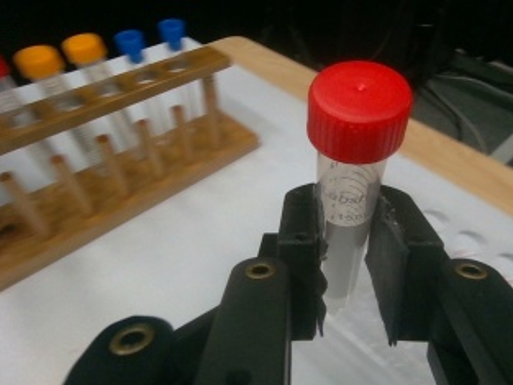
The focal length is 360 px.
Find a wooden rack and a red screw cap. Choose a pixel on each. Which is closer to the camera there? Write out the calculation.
Wooden rack: pixel (22, 235), depth ≈ 26.0 cm
Red screw cap: pixel (359, 102), depth ≈ 5.8 cm
Depths: 5.8 < 26.0
Closer: red screw cap
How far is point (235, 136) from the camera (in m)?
0.354
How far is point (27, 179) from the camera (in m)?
0.320
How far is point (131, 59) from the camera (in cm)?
26.9
